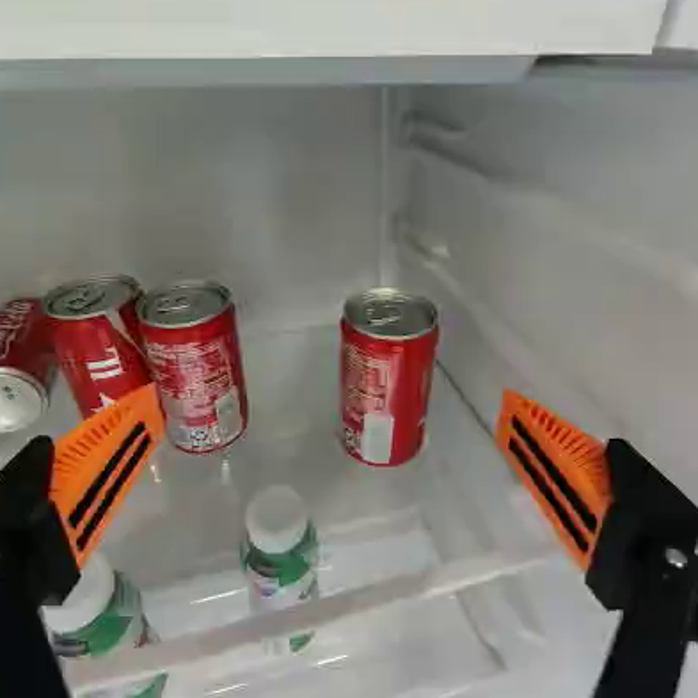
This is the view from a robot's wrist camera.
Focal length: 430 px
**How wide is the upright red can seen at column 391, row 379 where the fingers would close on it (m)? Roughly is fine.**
0.05 m

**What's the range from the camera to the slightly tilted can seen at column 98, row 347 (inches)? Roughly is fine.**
10 in

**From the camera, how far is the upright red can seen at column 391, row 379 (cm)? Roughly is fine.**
24 cm

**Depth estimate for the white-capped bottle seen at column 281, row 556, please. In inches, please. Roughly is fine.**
11 in

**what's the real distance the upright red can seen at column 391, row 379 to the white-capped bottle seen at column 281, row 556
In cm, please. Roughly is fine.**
14 cm

